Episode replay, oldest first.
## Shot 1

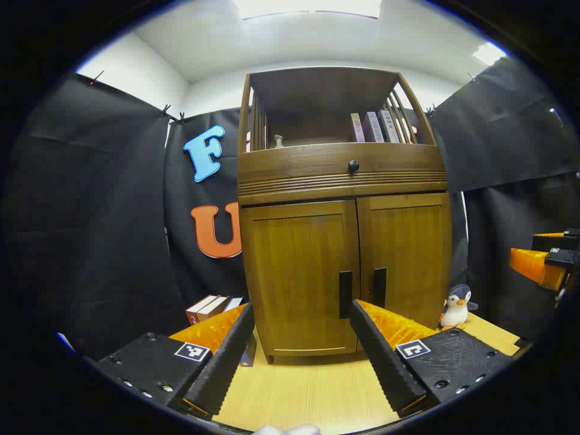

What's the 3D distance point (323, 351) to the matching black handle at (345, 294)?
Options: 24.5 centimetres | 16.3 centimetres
24.5 centimetres
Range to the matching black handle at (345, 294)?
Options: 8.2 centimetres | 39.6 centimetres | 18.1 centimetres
39.6 centimetres
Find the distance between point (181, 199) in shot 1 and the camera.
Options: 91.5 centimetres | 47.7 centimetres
91.5 centimetres
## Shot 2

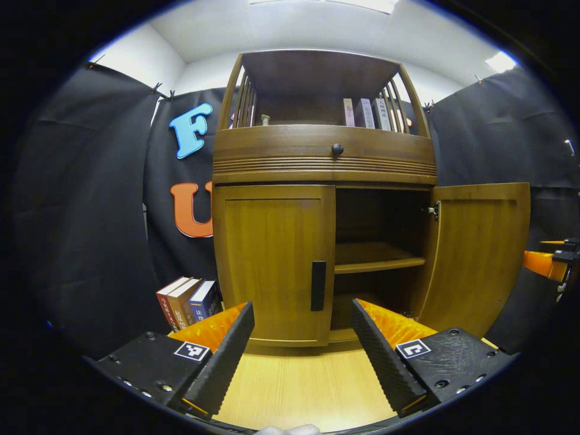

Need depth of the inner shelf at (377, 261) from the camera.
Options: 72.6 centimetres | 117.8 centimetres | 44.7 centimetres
44.7 centimetres
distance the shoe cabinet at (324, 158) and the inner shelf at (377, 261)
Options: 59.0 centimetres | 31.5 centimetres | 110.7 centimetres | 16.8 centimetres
31.5 centimetres
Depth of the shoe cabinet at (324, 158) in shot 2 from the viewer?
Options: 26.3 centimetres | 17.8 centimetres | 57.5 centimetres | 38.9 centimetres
38.9 centimetres
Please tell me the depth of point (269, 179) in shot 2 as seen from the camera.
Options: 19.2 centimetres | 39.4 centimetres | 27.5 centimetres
39.4 centimetres
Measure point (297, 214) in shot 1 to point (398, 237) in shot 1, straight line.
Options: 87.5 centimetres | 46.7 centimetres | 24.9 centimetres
24.9 centimetres
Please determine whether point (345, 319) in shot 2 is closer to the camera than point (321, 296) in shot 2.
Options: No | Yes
No
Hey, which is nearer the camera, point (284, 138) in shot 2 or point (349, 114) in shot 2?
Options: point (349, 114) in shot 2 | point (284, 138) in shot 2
point (284, 138) in shot 2
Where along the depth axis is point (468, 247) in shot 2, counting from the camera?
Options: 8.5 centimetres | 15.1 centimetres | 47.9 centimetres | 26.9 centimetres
26.9 centimetres
